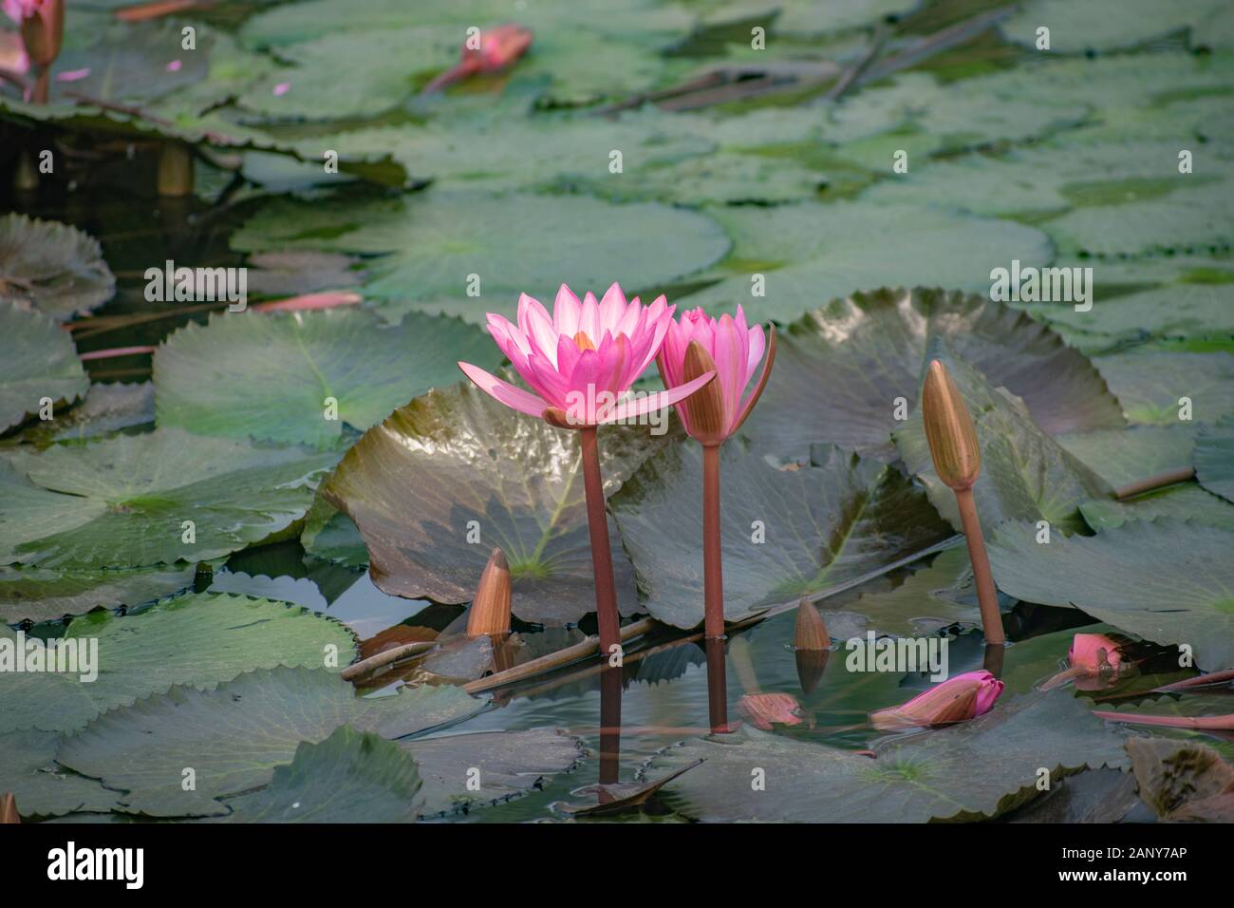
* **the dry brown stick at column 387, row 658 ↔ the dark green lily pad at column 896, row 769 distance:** 13.7 inches
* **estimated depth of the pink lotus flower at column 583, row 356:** 46.3 inches
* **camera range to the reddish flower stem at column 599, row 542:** 49.6 inches
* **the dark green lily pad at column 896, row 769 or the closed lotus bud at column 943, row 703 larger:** the dark green lily pad
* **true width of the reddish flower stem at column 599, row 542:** 0.4 inches
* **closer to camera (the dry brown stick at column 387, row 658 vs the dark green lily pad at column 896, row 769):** the dark green lily pad
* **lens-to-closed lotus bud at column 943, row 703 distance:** 47.1 inches
